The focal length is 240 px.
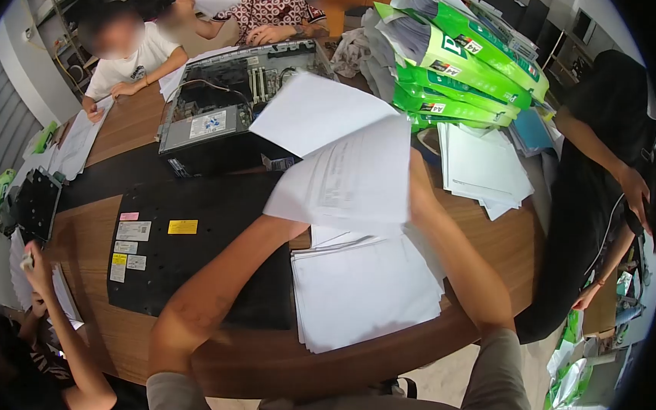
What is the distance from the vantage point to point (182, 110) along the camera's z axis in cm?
45.3

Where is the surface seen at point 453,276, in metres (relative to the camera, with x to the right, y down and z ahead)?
(0.199, 0.113, 0.320)

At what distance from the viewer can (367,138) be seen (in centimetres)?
27.8

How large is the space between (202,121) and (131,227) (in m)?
0.25

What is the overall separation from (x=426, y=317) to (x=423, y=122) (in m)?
0.40

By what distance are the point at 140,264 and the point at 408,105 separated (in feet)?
1.97

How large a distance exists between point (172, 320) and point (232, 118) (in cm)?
34.0

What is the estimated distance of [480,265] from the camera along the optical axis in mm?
278

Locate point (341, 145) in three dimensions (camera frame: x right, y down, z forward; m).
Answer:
(0.017, -0.074, 0.285)

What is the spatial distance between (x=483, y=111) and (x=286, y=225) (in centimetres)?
50.8

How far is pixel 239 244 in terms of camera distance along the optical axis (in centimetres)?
28.6

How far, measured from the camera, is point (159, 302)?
0.959ft

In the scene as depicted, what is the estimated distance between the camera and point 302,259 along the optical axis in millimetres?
357

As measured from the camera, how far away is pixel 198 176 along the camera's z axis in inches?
15.39

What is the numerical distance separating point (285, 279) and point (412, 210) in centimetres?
21.7

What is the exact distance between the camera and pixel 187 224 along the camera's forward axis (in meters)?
0.35

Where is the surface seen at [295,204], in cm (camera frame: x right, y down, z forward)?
(-3.6, -0.1, 25.5)

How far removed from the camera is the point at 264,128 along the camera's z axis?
34.9 centimetres
